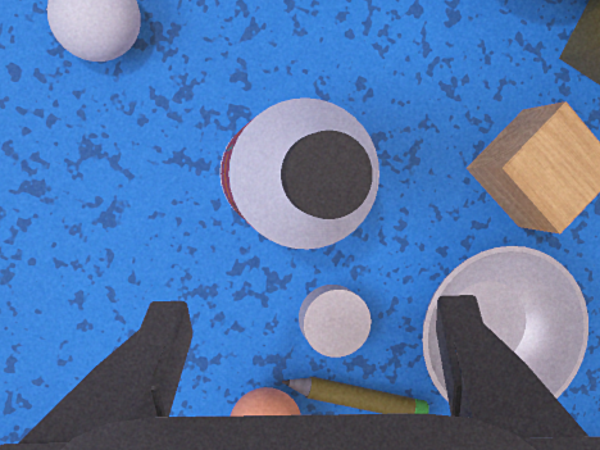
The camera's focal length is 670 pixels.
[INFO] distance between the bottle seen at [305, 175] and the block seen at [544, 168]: 176 mm
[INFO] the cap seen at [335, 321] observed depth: 370 mm
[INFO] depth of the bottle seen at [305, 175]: 227 mm
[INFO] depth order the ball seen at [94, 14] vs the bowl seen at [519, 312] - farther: the bowl
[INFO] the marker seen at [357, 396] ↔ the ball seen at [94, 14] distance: 241 mm
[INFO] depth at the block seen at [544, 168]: 349 mm
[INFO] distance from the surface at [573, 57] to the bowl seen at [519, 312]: 152 mm
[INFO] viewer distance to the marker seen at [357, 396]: 381 mm
